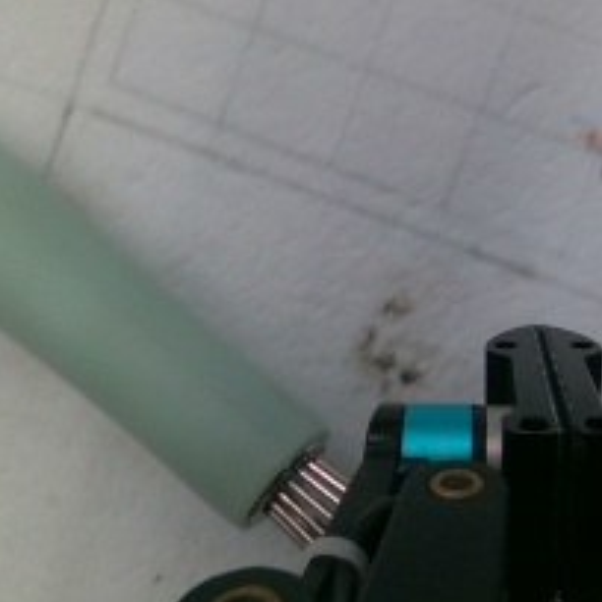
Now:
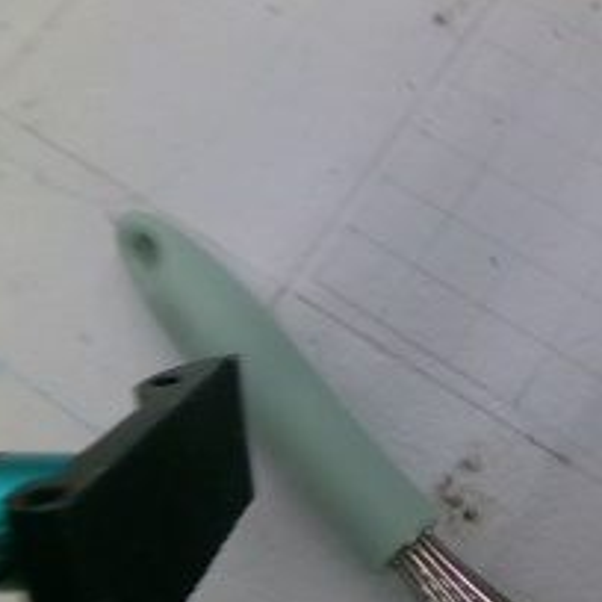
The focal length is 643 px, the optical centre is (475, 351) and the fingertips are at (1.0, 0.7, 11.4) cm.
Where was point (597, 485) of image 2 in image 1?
[581, 299]
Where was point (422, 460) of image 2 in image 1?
[327, 314]
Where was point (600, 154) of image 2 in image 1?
out of view
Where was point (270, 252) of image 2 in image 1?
[36, 52]
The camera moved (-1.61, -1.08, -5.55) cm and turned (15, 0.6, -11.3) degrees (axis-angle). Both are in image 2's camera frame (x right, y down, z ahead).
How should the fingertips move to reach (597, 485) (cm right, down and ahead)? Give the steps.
In image 1: (581, 299)
Lens distortion: small
Without the rotation = (581, 299) rotated by (-15, -0.6, 11.3) degrees = (567, 489)
Disparity in x = 567 - 597 = -30 px
Pixels from centre = 567 - 475 = 92 px
Depth = (focal length · move right - pixels from centre · move ahead) / disparity = (643 · (-1.61) - 92 · (-5.55)) / (-30) = (-1035.23 - (-510.6)) / (-30) = -524.63 / (-30) = 17.5 cm
Right of the camera = (x - centre x) · depth / focal length = (597 - 475) · 17.5 / 643 = 3.3 cm
Down from the camera = (y - centre y) · depth / focal length = (485 - 351) · 17.5 / 643 = 3.6 cm
Offset = (right, down, depth) - fingertips = (3.3, 3.6, 17.5) - (1.0, 0.7, 11.4) = (2.3, 2.9, 6.1) cm
Between the fingers? no
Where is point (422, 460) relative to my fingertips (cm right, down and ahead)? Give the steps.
In image 1: (327, 314)
Lens distortion: small
Without the rotation = (327, 314) rotated by (-15, -0.6, 11.3) degrees = (311, 453)
Disparity in x = 311 - 422 = -111 px
Pixels from centre = 311 - 475 = -164 px
Depth = (focal length · move right - pixels from centre · move ahead) / disparity = (643 · (-1.61) - (-164) · (-5.55)) / (-111) = (-1035.23 - 910.2) / (-111) = -1945.43 / (-111) = 17.5 cm
Right of the camera = (x - centre x) · depth / focal length = (422 - 475) · 17.5 / 643 = -1.4 cm
Down from the camera = (y - centre y) · depth / focal length = (460 - 351) · 17.5 / 643 = 3.0 cm
Offset = (right, down, depth) - fingertips = (-1.4, 3.0, 17.5) - (1.0, 0.7, 11.4) = (-2.4, 2.3, 6.1) cm
Between the fingers? no
